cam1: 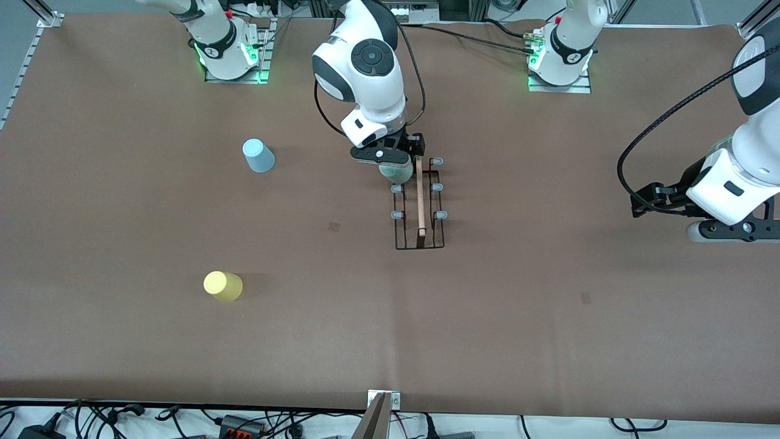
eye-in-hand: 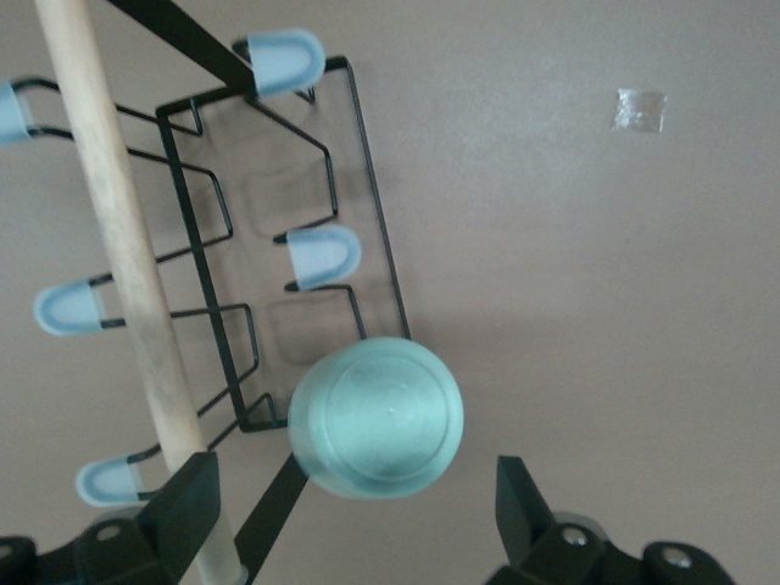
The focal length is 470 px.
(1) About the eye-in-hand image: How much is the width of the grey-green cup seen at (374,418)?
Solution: 8.2 cm.
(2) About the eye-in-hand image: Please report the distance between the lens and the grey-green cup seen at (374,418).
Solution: 20.4 cm.
